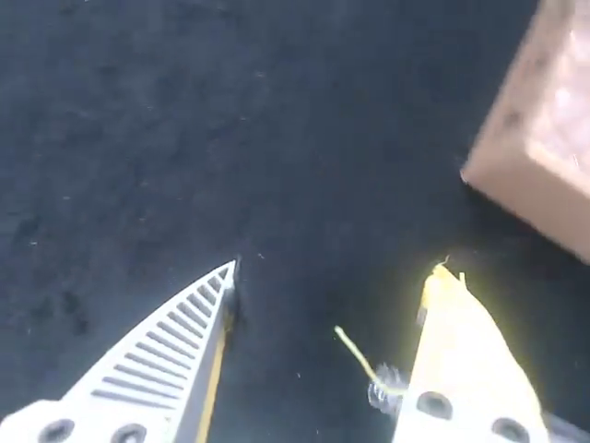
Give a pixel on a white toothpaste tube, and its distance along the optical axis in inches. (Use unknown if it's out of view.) unknown
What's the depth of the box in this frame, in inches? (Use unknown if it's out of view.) about 7.2 inches
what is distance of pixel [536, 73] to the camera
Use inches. about 8.6 inches
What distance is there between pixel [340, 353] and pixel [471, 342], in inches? about 4.7 inches
